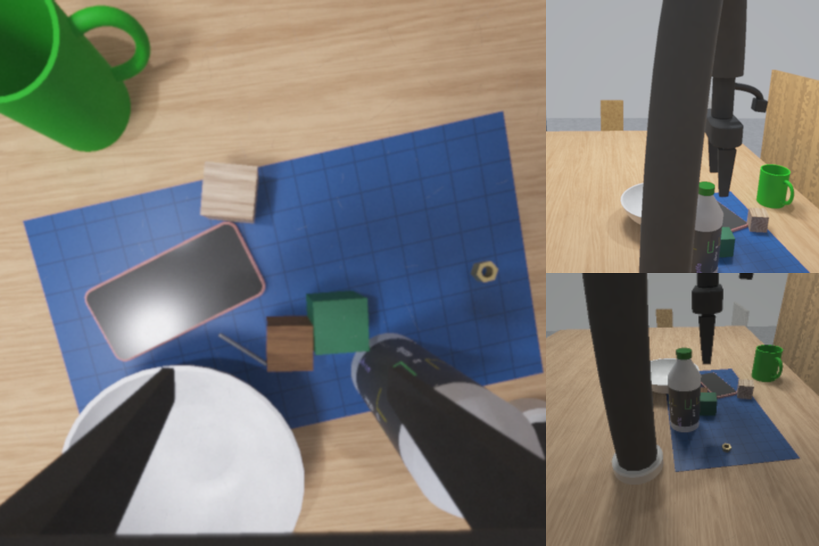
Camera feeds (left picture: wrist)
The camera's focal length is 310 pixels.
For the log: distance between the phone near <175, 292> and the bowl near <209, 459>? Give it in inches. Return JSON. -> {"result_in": 6.1}
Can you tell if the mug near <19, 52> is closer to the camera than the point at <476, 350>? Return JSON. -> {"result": true}
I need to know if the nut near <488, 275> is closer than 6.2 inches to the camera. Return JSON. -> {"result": false}
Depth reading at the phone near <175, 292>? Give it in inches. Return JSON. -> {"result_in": 10.4}
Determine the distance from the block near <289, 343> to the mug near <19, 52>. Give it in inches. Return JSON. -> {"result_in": 11.3}
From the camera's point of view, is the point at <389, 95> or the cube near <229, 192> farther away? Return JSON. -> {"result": "point at <389, 95>"}
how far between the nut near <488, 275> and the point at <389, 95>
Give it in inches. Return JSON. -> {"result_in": 6.8}
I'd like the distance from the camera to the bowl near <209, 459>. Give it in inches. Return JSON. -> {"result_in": 11.1}
